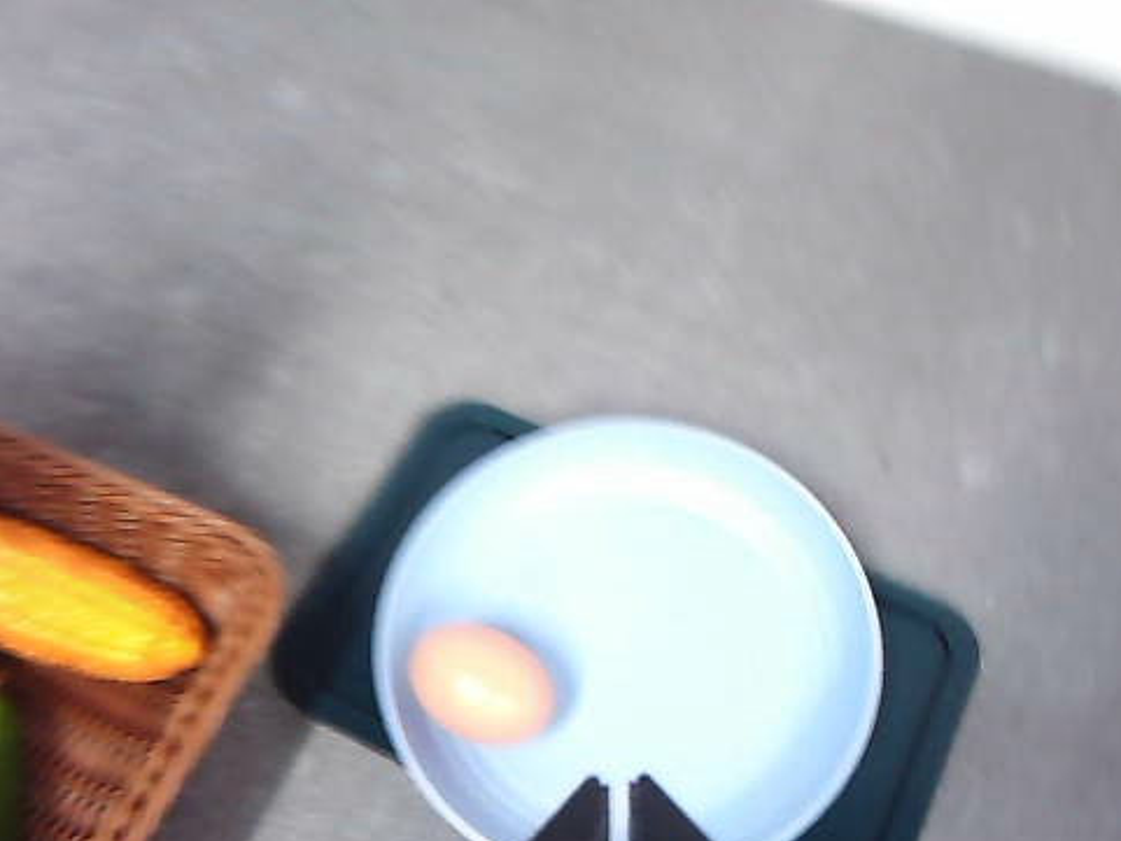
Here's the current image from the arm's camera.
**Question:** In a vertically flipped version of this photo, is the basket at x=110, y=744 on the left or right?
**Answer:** Left.

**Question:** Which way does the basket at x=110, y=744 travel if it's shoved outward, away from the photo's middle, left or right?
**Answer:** Left.

